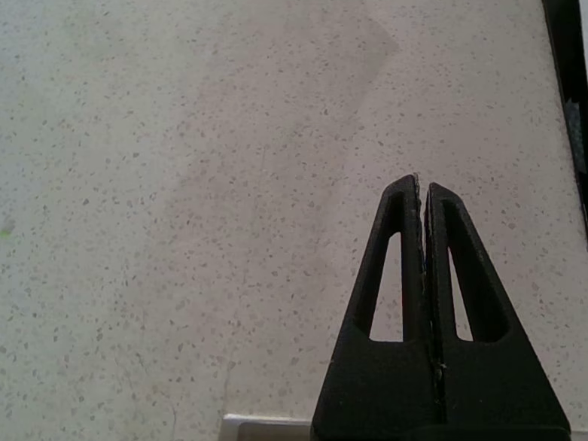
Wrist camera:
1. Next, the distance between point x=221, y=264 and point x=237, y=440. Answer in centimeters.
10.1
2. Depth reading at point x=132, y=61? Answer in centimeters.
41.1
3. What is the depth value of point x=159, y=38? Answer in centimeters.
42.0
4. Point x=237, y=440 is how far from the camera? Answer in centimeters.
25.8
